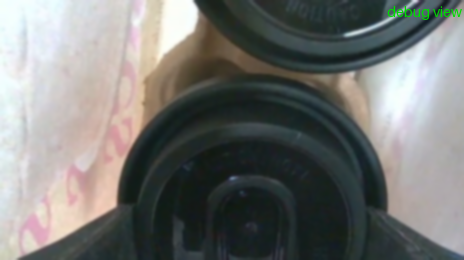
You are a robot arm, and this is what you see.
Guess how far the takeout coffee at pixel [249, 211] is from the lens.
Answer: 14.4 cm
